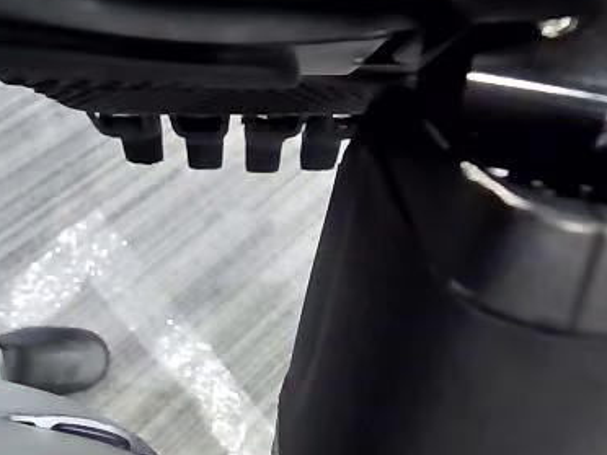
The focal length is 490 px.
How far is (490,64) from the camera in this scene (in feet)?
0.149

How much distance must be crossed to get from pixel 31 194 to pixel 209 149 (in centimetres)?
45.7

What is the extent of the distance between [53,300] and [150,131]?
1.541 ft

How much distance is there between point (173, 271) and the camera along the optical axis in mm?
574

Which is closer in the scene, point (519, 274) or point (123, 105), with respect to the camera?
point (519, 274)

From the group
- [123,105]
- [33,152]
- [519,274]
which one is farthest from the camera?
[33,152]

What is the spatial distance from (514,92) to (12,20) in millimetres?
48

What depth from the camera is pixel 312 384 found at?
0.064 metres

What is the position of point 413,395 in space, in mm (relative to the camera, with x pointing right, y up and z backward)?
(10, -16, -50)

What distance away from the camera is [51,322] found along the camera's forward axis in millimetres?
519

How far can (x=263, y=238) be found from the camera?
619 mm

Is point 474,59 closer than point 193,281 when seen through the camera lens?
Yes

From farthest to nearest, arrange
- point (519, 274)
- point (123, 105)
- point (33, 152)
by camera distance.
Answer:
point (33, 152) > point (123, 105) > point (519, 274)

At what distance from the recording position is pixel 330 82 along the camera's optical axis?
0.065m

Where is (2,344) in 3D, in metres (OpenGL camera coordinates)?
(-0.271, -0.107, -0.413)

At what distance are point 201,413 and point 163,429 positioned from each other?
4.6 centimetres

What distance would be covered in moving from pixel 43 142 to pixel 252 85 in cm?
55.7

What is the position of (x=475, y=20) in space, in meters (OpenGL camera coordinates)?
(0.015, 0.019, -0.045)

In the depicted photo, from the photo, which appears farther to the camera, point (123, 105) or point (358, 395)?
point (123, 105)

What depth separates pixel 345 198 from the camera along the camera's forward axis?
62mm

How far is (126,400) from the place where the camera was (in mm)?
546

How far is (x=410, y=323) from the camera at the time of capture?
5.0cm
